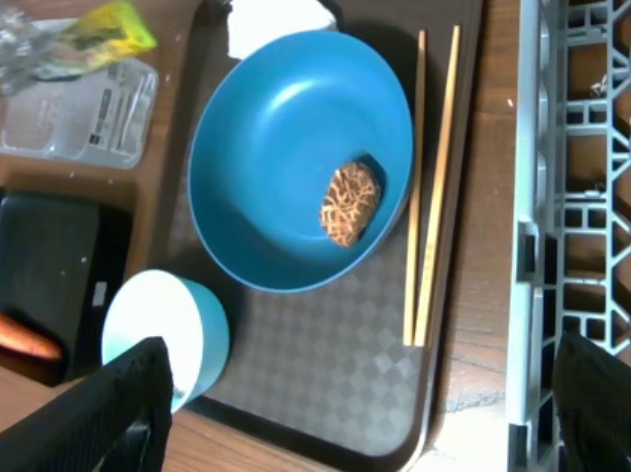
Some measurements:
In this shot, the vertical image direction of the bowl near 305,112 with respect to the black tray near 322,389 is up.
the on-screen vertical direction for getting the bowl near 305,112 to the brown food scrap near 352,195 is down
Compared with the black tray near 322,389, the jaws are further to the right in the image.
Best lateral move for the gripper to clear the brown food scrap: right.
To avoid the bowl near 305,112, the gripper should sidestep right.
